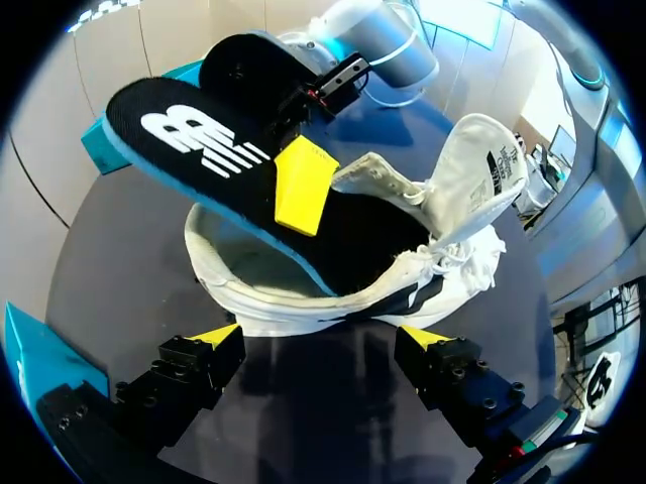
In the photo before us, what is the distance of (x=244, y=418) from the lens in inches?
5.29

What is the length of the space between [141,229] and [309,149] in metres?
0.29

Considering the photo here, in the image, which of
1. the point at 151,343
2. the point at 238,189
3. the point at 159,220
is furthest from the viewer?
the point at 159,220

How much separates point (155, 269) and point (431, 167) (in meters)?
0.43

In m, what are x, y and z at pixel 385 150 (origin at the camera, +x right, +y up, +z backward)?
(0.107, 0.162, -0.320)

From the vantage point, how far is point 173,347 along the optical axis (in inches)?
2.49

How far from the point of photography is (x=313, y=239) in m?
0.10

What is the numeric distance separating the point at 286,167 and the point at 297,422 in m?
0.19

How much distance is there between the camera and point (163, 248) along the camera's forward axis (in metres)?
0.22

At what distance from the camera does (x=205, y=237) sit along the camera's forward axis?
0.327 feet

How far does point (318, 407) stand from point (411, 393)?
0.281 feet

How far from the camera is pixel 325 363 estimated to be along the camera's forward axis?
0.17 m

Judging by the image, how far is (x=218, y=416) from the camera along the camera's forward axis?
132 mm

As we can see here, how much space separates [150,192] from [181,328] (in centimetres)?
24.7

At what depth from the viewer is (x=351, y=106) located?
41.2cm

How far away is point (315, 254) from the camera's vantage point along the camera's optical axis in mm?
96

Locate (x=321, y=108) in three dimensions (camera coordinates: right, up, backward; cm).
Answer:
(0.0, 9.1, -11.9)

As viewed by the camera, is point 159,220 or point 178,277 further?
point 159,220

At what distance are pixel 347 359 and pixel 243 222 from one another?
0.15 m

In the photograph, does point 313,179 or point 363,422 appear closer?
point 313,179

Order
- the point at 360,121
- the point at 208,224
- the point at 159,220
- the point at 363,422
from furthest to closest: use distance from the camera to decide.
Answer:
the point at 360,121 > the point at 159,220 > the point at 363,422 > the point at 208,224

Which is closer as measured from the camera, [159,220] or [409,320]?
[409,320]

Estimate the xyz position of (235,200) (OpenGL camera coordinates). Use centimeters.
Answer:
(-3.2, 1.8, -7.5)
